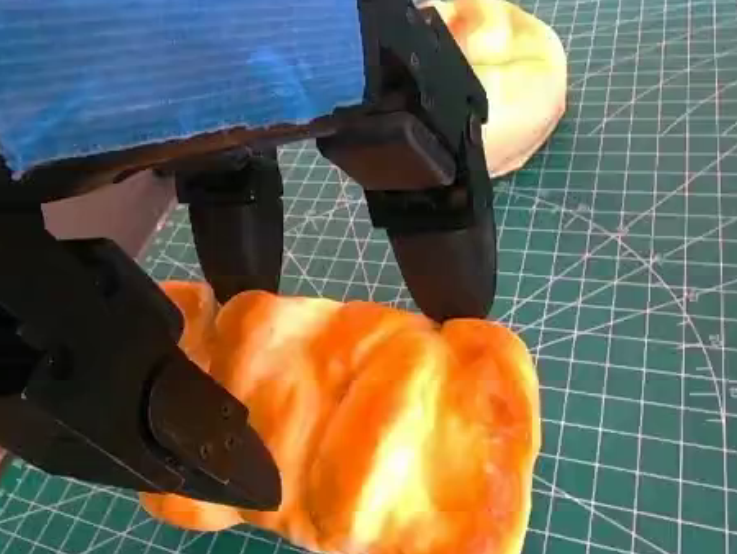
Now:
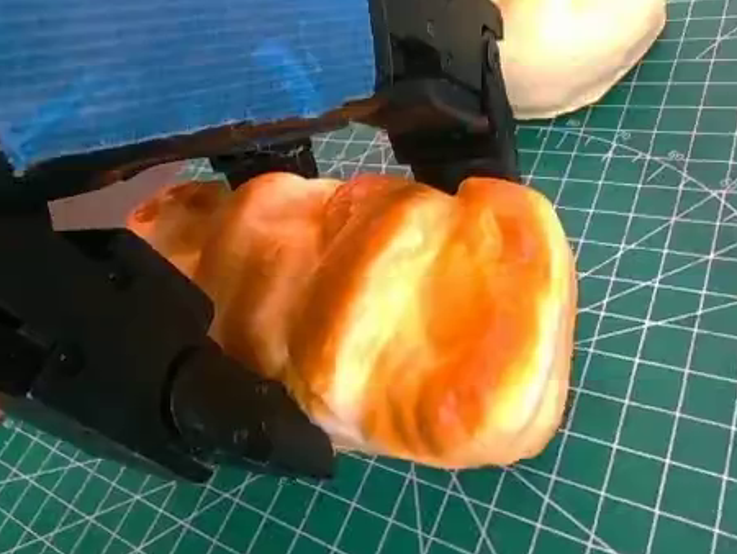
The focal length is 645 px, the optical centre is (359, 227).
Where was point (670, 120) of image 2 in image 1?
[576, 181]
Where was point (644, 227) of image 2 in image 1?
[565, 262]
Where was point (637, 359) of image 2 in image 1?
[571, 360]
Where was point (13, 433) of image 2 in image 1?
[26, 470]
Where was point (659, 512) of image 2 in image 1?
[598, 465]
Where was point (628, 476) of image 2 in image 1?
[574, 443]
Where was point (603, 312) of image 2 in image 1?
[542, 327]
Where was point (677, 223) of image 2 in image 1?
[589, 259]
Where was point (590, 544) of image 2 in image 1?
[552, 494]
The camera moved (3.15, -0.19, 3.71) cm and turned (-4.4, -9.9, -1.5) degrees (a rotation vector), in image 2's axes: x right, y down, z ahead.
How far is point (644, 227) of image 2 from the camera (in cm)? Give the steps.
In image 1: (565, 262)
Lens distortion: small
With the camera's turn undone = (565, 262) rotated by (4.4, 9.9, 1.5) degrees = (696, 220)
Parallax in x = 696 − 644 = 52 px
Pixels from centre = 696 − 359 = 337 px
Depth = (focal length × move right − pixels from centre × move ahead) / parallax = (645 × 3.15 − 337 × 3.71) / 52 = (2031.75 − 1250.27) / 52 = 781.48 / 52 = 15.0 cm
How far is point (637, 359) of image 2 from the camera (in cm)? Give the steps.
In image 1: (571, 360)
Lens distortion: small
With the camera's turn undone = (571, 360) rotated by (4.4, 9.9, 1.5) degrees = (696, 324)
Parallax in x = 696 − 637 = 59 px
Pixels from centre = 696 − 359 = 337 px
Depth = (focal length × move right − pixels from centre × move ahead) / parallax = (645 × 3.15 − 337 × 3.71) / 59 = (2031.75 − 1250.27) / 59 = 781.48 / 59 = 13.2 cm
